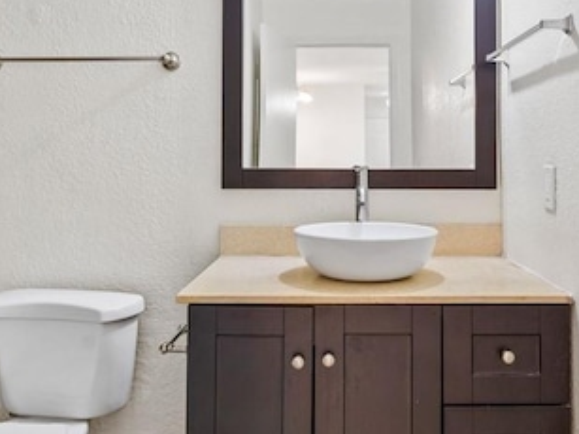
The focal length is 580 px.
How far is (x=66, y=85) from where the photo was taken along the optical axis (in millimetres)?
1972

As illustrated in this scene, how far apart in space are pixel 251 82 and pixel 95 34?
53 centimetres

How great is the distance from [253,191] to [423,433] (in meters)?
0.98

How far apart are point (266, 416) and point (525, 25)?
4.15 feet

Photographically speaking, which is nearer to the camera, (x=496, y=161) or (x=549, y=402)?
(x=549, y=402)

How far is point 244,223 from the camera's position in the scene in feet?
6.39

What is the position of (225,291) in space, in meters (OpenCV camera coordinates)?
(-0.15, 0.18, 1.37)

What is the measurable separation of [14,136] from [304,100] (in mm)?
953

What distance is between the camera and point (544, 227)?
4.83 ft

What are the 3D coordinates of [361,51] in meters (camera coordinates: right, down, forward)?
(0.24, -0.54, 1.93)

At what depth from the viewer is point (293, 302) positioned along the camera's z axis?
52.1 inches

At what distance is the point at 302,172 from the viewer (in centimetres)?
193

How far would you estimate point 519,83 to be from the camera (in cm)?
167

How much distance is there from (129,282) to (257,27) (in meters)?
0.94

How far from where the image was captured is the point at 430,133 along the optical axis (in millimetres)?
1912

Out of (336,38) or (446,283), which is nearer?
(446,283)

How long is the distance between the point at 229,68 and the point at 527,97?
3.08 ft

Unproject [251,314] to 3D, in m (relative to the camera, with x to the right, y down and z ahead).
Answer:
(-0.08, 0.22, 1.33)

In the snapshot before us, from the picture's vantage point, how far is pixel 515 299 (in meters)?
1.28

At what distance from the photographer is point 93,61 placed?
196 cm

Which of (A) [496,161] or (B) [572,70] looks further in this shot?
(A) [496,161]
